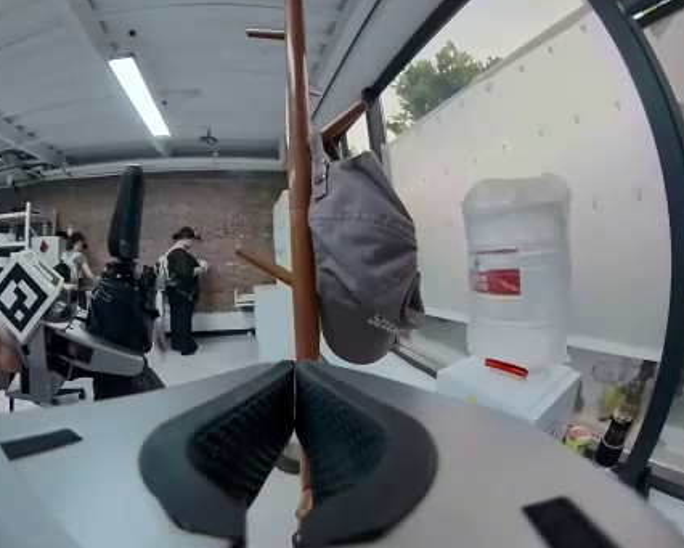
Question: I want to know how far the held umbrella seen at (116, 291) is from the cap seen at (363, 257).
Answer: 0.27 m

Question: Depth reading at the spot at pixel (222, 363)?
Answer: 2.36 m

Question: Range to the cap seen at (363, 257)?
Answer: 0.22 m

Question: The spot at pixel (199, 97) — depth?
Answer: 1.85 m

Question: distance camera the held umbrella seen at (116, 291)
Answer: 0.20 m

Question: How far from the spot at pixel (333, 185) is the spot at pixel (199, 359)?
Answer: 2.89 m

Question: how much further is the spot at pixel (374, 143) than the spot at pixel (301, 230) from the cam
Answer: 1.52 m

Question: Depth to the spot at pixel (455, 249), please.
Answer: 1.34 m

